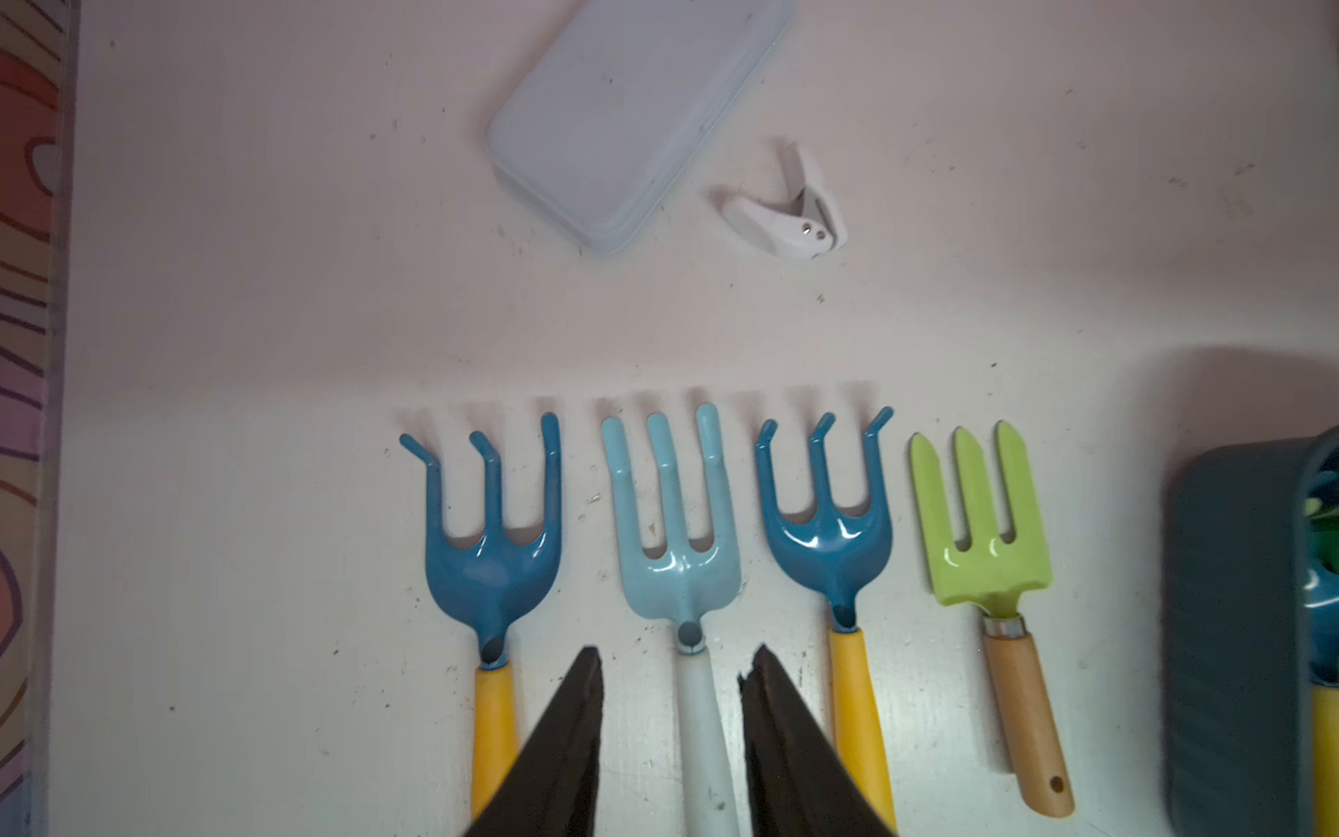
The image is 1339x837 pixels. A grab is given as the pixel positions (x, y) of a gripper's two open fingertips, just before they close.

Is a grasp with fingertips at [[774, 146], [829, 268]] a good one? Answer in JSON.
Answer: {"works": true}

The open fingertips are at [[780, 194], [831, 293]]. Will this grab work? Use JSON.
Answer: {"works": false, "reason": "finger_hits_object"}

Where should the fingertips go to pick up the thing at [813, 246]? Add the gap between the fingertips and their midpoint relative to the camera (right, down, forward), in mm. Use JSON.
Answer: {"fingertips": [[727, 258], [838, 193]], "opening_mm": 77, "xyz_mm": [65, -102, 273]}

